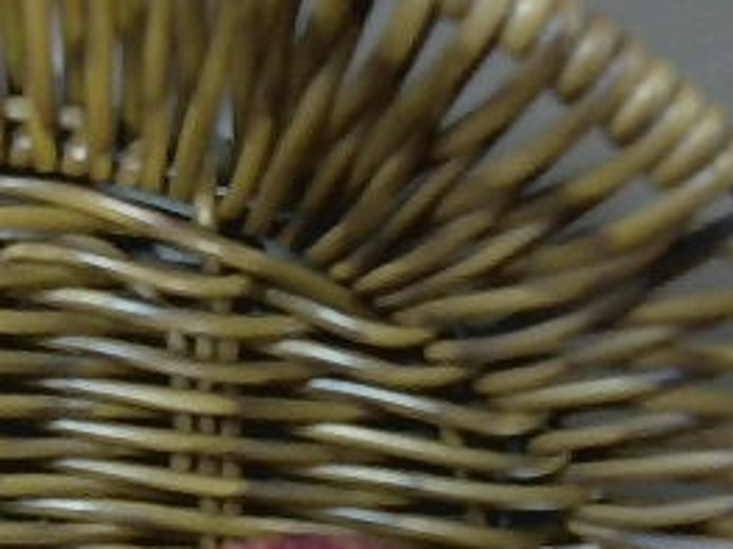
### Is point [703, 112] nearer to the camera than point [26, 71], or the other way round? Tell me briefly.
Looks like point [703, 112].

### Depth estimate for point [87, 536], please. I need it in cm. Answer in a sentence.
I'd say 16.3 cm.

### Could you tell me how far apart point [202, 235] and point [87, 536] really are? I need it in cm. Answer in a sentence.
The distance is about 4.2 cm.

### How far does the camera sit from point [76, 411]? I need it in cm. Tell me briefly.
16.0 cm, roughly.

### point [202, 235] vs point [405, 65], which is further away
Tell me briefly.
point [202, 235]

### Please tell me the depth of point [444, 266] as seen from the camera. I need it in cm. Answer in a sentence.
The depth is 15.1 cm.

### How far are point [405, 65] and point [444, 266] from each other? I need it in cm. Answer in a sentence.
That's roughly 3.1 cm.

### Can you measure point [703, 112] to point [76, 411]? I need it in cm. Tell me briefly.
About 8.3 cm.

